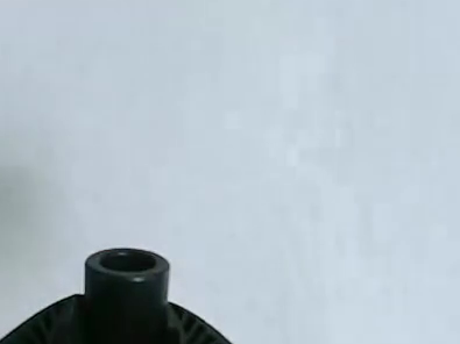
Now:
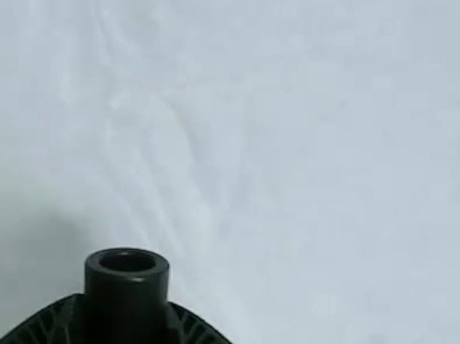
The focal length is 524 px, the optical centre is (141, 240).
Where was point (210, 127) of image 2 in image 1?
[378, 210]
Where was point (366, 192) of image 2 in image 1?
out of view
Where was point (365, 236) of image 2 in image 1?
out of view
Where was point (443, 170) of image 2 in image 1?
out of view
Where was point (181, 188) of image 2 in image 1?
[345, 245]
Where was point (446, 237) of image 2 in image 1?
out of view
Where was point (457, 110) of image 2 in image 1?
out of view
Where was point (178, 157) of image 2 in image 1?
[350, 223]
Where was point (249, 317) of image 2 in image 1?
out of view
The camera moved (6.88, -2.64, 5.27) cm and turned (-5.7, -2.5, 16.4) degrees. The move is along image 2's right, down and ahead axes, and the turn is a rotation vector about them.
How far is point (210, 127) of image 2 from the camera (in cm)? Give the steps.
Same point in image 1: (378, 210)
Lens distortion: small
With the camera's turn undone = (378, 210) rotated by (5.7, 2.5, -16.4) degrees = (384, 85)
Disparity in x = 384 - 210 = 174 px
Pixels from centre = 384 - 141 = 243 px
Depth = (focal length · move right - pixels from centre · move ahead) / disparity = (524 · 6.88 - 243 · 5.27) / 174 = (3605.12 - 1280.61) / 174 = 2324.51 / 174 = 13.4 cm
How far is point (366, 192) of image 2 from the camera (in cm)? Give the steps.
Same point in image 1: out of view, so can't triangulate
Depth by eye ≈ 13.7 cm
